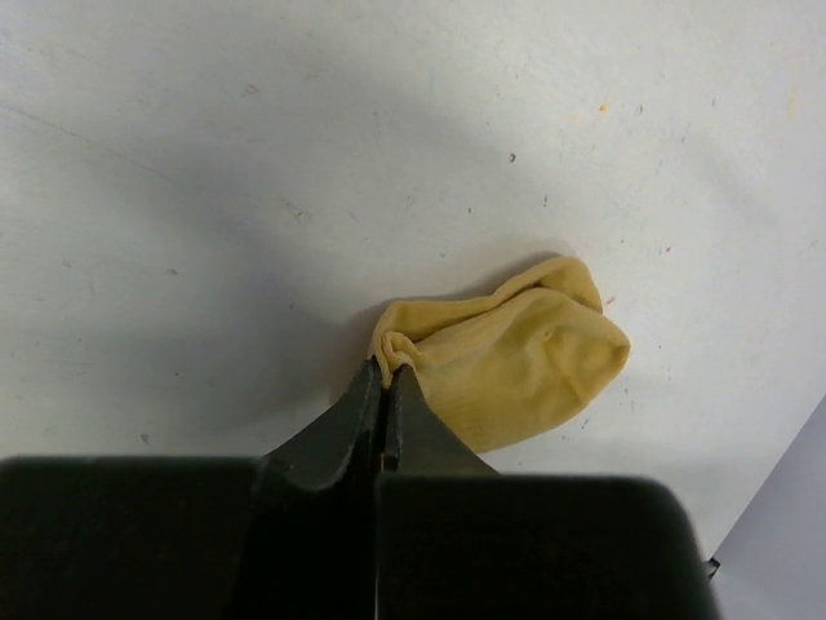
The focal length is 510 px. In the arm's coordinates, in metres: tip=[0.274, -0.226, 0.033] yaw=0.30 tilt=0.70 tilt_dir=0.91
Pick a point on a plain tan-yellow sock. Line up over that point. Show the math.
Plain tan-yellow sock: at (509, 362)
Where the gripper would land: (352, 337)
Offset right in the picture ~ 0.061 m
Offset up in the picture ~ -0.025 m
Picture right, in the arm's axes = (cos(yaw), sin(yaw)) = (cos(0.30), sin(0.30)) = (0.955, 0.296)
Picture up, in the arm's axes = (-sin(yaw), cos(yaw)) = (-0.296, 0.955)
Move = offset right * picture right + offset up * picture up = 0.061 * (0.955, 0.296) + (-0.025) * (-0.296, 0.955) = (0.066, -0.006) m
New position = tip + move = (0.274, -0.226) + (0.066, -0.006) = (0.340, -0.232) m
Distance to move = sqrt(0.066**2 + (-0.006)**2) = 0.066 m
Already lined up (within 0.02 m)? 0.066 >= 0.02, so no
